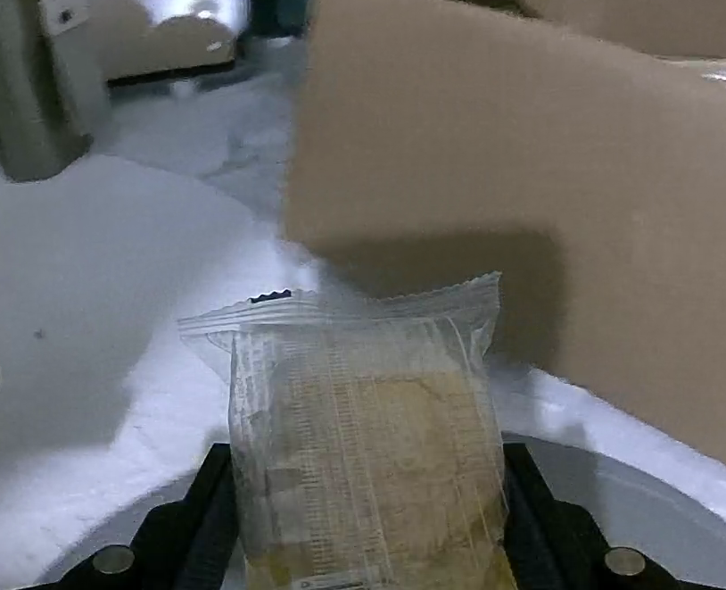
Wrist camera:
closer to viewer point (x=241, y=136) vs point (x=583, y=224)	Point (x=583, y=224).
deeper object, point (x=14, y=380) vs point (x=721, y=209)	Point (x=14, y=380).
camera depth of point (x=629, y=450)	18.7 cm.
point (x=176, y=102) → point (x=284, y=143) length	11.0 cm.
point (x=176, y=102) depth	36.8 cm.
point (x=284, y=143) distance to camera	32.3 cm.
